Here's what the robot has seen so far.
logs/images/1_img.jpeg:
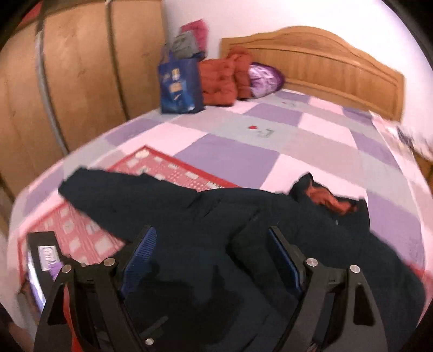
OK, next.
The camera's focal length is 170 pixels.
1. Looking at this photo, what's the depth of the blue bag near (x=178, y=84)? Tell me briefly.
0.829 m.
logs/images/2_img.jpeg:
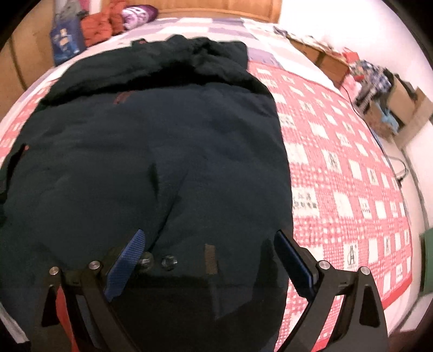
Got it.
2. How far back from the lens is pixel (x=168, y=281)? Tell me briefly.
Looks like 0.104 m.
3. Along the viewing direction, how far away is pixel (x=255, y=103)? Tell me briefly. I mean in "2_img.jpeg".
Estimated at 0.206 m.
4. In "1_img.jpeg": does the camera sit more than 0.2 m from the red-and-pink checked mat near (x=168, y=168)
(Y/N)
Y
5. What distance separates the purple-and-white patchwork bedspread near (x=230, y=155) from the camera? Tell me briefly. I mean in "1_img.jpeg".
0.542 m from the camera.
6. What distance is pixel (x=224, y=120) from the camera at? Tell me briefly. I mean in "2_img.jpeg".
About 0.190 m.
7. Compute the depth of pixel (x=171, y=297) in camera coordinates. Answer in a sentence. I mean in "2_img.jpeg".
It's about 0.097 m away.
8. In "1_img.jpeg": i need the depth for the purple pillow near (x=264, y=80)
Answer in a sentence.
Its depth is about 1.050 m.
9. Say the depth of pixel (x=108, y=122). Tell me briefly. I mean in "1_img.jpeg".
Somewhere near 1.688 m.
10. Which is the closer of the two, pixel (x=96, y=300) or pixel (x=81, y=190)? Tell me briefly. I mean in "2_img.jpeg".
Pixel (x=96, y=300).
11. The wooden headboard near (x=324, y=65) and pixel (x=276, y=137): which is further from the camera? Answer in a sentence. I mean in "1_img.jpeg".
The wooden headboard near (x=324, y=65), it's more distant.
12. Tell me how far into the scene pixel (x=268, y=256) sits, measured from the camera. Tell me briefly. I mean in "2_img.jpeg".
Looks like 0.120 m.
